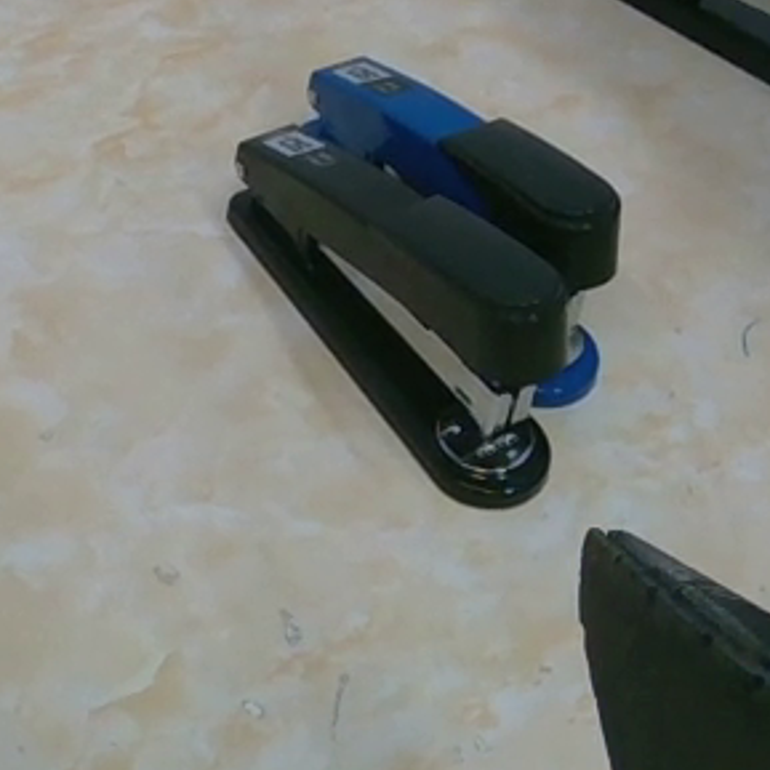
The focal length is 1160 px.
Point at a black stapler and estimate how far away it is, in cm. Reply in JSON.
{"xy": [432, 302], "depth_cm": 31.6}
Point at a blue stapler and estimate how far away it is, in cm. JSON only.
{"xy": [478, 163], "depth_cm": 34.0}
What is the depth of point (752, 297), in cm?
38.9
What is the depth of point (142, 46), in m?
0.484
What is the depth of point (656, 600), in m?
0.122
